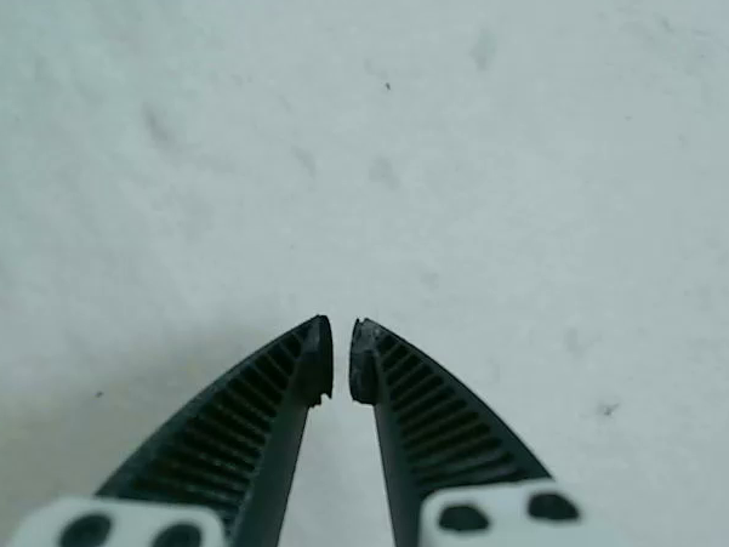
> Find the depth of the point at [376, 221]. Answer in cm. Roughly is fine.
~15 cm
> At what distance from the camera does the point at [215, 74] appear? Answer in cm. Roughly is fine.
~15 cm
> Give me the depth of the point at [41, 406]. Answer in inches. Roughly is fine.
~5 in
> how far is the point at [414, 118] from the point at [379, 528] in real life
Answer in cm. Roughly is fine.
~11 cm
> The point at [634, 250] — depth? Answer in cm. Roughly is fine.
~17 cm
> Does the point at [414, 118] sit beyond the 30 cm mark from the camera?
no
